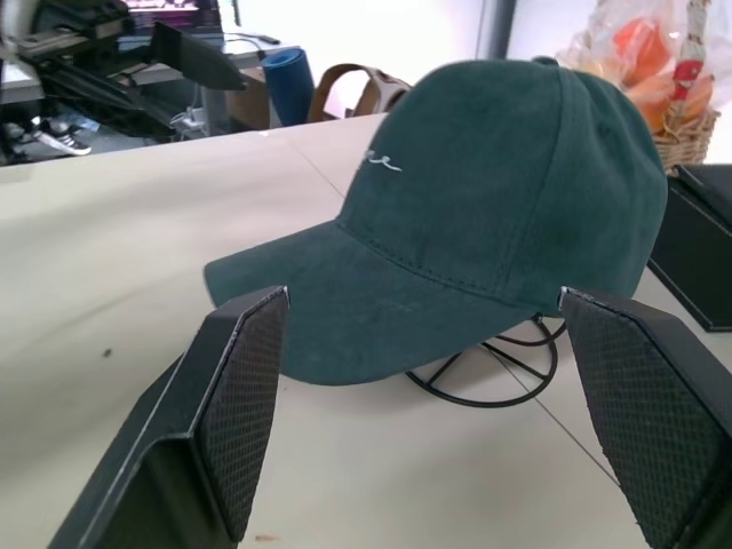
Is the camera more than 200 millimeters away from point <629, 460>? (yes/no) No.
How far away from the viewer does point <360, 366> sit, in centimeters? 20.0
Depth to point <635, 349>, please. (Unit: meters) 0.074
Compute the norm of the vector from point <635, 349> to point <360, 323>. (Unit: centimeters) 15.5
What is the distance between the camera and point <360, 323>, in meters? 0.222
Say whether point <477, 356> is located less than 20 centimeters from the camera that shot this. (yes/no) No.
